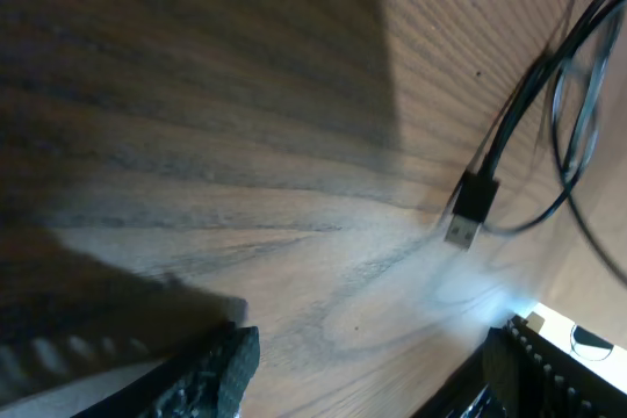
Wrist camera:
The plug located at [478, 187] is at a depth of 17 centimeters.
